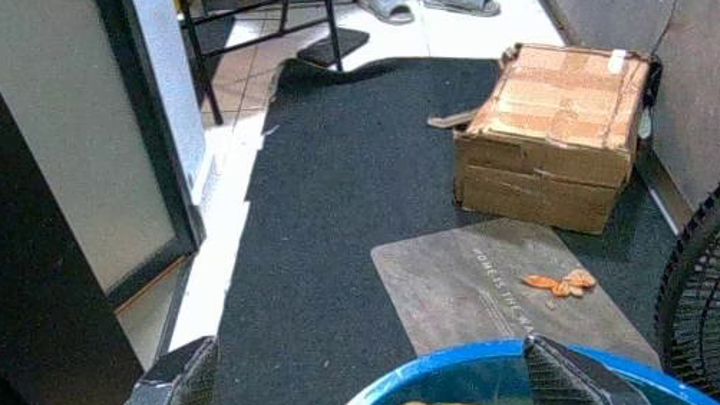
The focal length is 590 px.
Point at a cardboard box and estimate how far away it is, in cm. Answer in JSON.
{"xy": [545, 152], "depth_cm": 104.5}
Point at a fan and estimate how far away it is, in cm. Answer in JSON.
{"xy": [704, 303], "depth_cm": 45.1}
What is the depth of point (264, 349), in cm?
101.0
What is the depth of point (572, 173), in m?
1.049
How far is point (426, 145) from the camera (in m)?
1.381
